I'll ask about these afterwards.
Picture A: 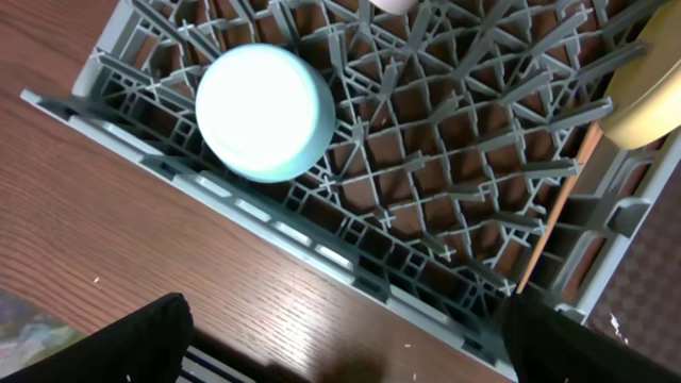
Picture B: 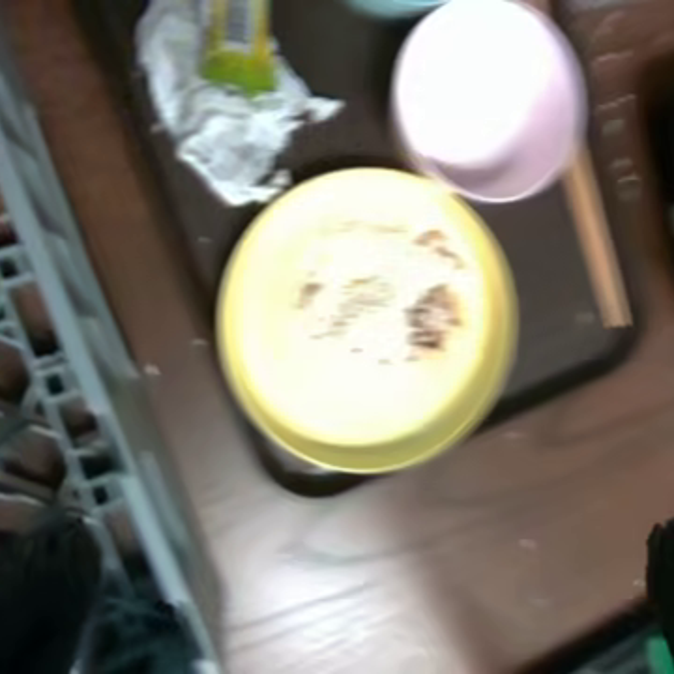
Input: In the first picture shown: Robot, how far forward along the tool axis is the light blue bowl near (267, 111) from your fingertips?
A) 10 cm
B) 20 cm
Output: B)
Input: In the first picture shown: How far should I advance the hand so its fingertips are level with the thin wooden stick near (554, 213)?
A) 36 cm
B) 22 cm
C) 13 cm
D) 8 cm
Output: B)
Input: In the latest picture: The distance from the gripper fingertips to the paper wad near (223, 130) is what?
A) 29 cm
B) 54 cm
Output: A)
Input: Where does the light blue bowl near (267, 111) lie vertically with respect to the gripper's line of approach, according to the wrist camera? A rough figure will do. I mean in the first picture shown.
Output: up 1 cm
